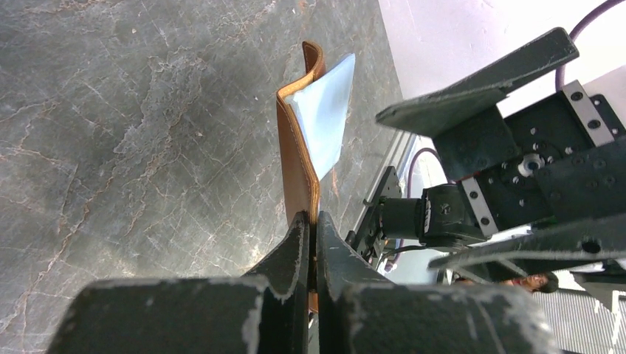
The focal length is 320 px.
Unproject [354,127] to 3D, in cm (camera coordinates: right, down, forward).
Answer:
(5.1, -7.1, 45.0)

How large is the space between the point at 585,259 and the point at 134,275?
9.95 inches

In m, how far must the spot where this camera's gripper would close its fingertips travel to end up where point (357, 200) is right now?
0.307

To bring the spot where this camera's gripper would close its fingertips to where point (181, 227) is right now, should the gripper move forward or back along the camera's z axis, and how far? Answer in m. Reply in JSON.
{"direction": "forward", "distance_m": 0.070}

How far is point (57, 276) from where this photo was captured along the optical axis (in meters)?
0.159

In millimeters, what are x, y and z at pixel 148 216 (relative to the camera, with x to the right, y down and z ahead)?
(-106, 24, 199)

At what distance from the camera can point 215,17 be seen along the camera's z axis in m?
0.249

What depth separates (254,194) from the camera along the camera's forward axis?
0.917 ft

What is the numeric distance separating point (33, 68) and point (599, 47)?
699 mm

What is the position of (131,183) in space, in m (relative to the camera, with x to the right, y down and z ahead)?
(-0.113, 0.003, 0.191)

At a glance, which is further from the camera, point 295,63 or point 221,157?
point 295,63

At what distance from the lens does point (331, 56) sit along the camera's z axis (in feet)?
1.325

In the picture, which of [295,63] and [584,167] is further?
[295,63]

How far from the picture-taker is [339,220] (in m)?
0.404

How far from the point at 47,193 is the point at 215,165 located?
10.6cm

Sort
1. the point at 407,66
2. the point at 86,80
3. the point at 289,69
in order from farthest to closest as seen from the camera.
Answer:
1. the point at 407,66
2. the point at 289,69
3. the point at 86,80

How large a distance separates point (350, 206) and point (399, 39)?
1.215 feet

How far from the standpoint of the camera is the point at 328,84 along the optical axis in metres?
0.193

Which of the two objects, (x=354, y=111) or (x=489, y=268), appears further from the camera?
(x=354, y=111)

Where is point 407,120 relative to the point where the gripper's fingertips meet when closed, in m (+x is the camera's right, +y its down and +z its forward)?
(0.057, -0.054, 0.047)

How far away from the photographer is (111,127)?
0.183 m

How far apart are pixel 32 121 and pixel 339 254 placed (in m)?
0.165

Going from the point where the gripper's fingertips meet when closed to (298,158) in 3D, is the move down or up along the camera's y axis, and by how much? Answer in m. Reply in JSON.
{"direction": "up", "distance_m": 0.027}

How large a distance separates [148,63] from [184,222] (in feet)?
0.350

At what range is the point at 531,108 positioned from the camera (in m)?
0.214

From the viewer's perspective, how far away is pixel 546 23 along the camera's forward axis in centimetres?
51.1

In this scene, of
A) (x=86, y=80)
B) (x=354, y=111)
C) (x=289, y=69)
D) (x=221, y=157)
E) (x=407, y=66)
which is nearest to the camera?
(x=86, y=80)
